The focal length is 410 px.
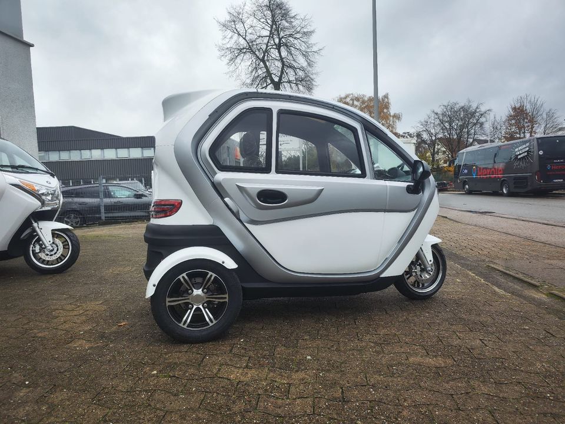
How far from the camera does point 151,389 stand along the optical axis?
242 centimetres

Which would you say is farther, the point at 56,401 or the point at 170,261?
the point at 170,261

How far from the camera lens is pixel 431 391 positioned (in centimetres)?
236

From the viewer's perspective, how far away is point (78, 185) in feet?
43.3

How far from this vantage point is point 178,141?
315 cm

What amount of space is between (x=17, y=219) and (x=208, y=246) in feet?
10.7

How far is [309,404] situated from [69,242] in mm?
4678

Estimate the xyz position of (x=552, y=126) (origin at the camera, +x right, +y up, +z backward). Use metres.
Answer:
(30.64, 9.66, -46.81)

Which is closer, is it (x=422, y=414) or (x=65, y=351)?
(x=422, y=414)

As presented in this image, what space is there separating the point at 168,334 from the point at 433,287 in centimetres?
257

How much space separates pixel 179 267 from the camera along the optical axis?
3051 millimetres

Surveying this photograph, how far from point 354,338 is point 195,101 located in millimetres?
2248

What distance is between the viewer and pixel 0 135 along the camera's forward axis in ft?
38.2

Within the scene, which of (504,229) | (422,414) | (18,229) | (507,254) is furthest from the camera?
(504,229)

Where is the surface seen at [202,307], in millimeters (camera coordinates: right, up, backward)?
(-605, -721, -3127)

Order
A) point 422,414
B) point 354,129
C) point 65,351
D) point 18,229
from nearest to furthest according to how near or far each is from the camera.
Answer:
1. point 422,414
2. point 65,351
3. point 354,129
4. point 18,229

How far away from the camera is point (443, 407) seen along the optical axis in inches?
86.6

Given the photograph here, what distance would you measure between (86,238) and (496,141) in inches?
2323

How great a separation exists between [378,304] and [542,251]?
13.8 ft

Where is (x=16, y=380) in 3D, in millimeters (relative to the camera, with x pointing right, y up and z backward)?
(-1652, -1048, -2562)

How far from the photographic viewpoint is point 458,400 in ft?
7.43

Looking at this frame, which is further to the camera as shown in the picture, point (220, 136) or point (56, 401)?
point (220, 136)

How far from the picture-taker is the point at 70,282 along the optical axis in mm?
5113
